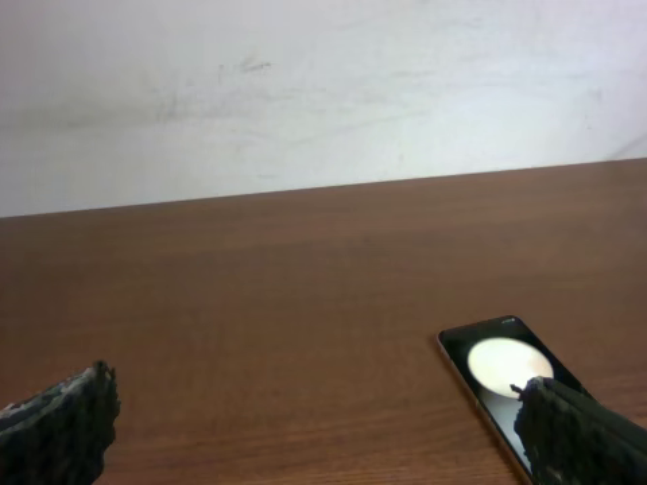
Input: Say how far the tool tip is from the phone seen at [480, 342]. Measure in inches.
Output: 10.7in
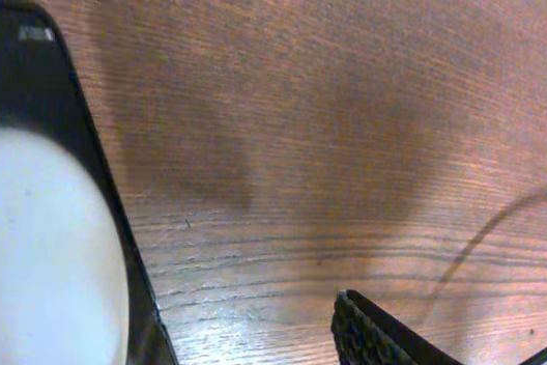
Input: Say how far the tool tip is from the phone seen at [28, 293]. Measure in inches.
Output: 2.1in
